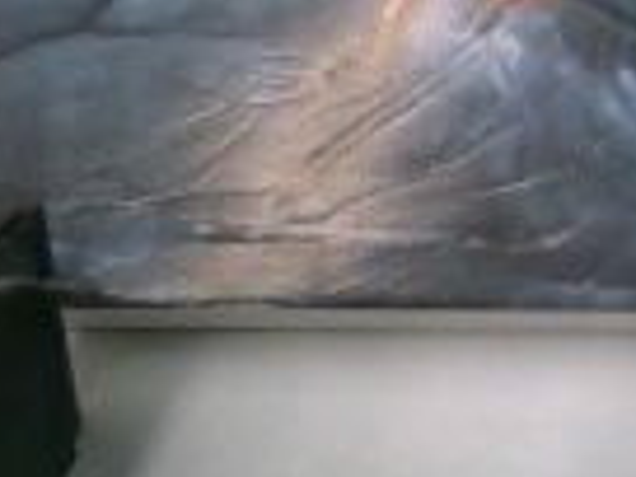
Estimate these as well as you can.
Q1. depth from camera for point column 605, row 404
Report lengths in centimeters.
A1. Around 9.5 cm.

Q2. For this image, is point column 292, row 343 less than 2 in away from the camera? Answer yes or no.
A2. No.

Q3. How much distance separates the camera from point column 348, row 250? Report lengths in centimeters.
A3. Around 10.3 cm.

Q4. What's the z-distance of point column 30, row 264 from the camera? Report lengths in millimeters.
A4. Around 89 mm.

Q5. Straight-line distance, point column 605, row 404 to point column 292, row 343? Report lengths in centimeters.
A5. Around 3.2 cm.

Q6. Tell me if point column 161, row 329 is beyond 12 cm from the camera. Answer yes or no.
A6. No.

